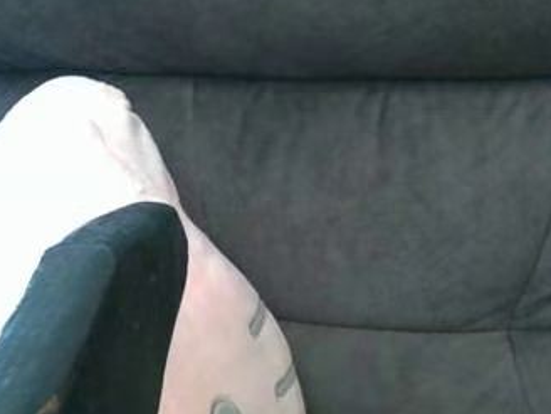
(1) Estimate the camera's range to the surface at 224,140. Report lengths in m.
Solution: 0.562 m
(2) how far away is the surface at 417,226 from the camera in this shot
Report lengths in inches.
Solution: 20.6 in
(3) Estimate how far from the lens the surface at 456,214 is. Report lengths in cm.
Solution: 51.7 cm
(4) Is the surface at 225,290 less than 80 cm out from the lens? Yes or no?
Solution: yes
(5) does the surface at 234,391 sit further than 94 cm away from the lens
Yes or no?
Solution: no
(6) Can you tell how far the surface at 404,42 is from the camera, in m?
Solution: 0.515 m
